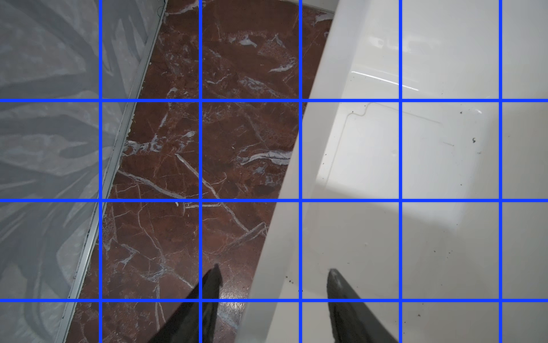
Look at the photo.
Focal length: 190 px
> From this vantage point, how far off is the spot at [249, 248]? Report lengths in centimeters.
approximately 25.6 centimetres
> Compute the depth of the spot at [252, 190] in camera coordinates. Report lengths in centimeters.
approximately 25.8 centimetres
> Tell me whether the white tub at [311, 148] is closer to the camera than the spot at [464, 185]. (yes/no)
yes
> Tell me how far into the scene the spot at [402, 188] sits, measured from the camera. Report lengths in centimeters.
approximately 24.1 centimetres
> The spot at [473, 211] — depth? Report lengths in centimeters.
approximately 23.1 centimetres
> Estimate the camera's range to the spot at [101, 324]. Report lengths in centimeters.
approximately 27.1 centimetres
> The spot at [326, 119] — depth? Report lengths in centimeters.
approximately 8.2 centimetres
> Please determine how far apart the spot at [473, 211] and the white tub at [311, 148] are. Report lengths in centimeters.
approximately 27.6 centimetres
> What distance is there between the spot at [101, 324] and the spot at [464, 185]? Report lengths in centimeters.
approximately 51.2 centimetres
